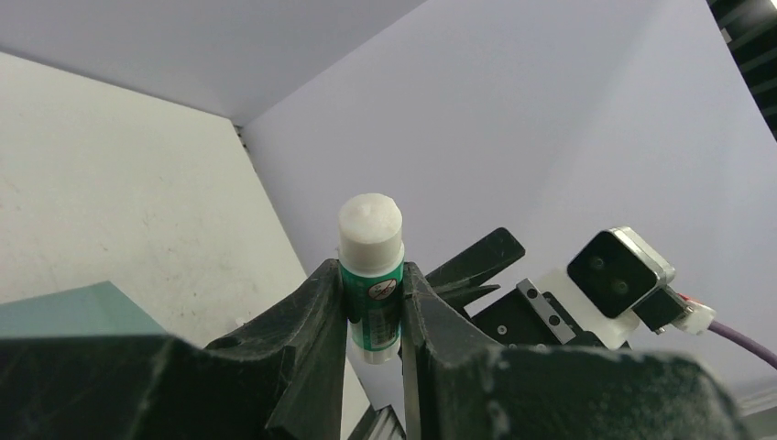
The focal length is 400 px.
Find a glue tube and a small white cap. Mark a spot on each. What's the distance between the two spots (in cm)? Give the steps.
Glue tube: at (370, 251), depth ≈ 10.6 cm
Small white cap: at (370, 215), depth ≈ 10.5 cm
Difference across the image ≈ 1.0 cm
Depth difference = 10.6 - 10.5 = 0.1 cm
Straight-line distance = √(difference across the image² + depth difference²) = √(1.0² + 0.1²) = 1.0 cm
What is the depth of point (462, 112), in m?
0.839
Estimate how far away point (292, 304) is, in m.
0.096
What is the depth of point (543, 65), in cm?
79.8
